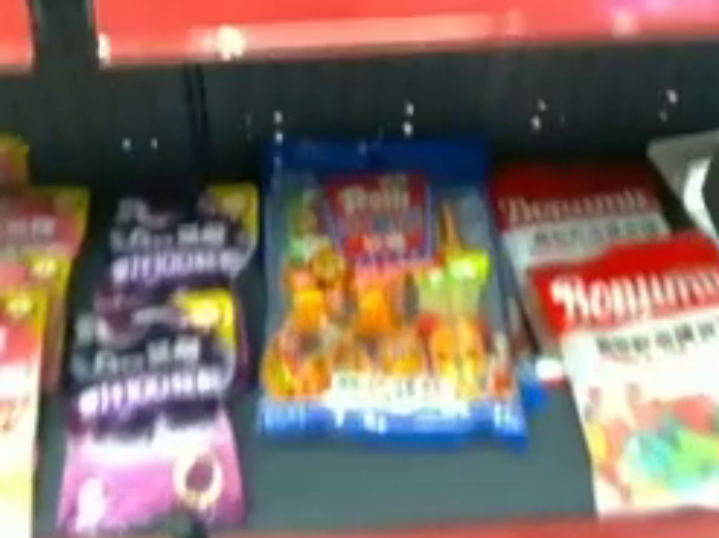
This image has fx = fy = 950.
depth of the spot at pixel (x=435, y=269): 63.6cm
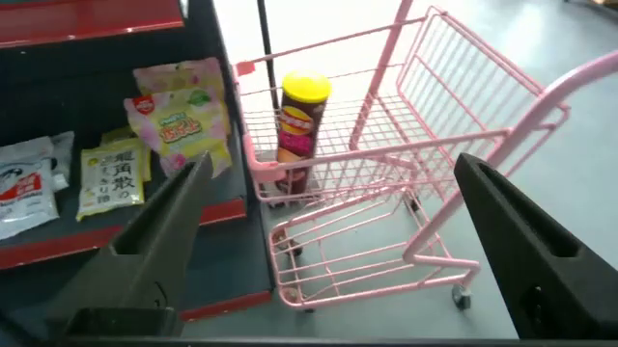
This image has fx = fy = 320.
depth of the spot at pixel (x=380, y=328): 101.7cm
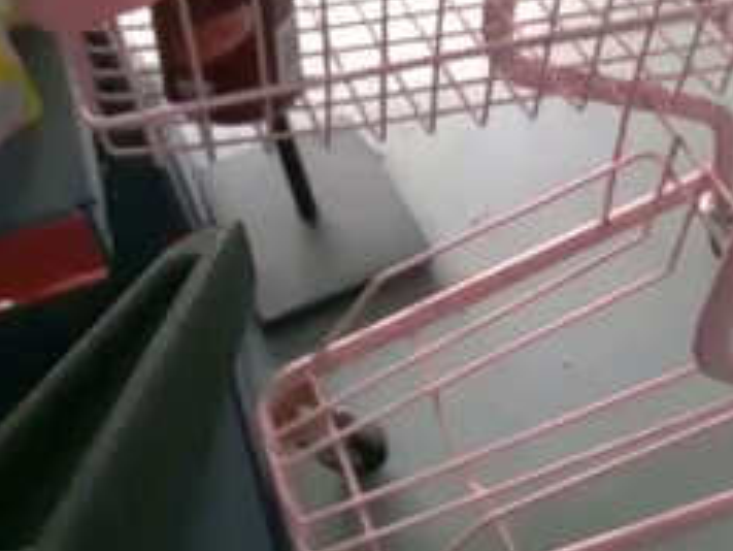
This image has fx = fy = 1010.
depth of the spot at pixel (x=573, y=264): 122.4cm
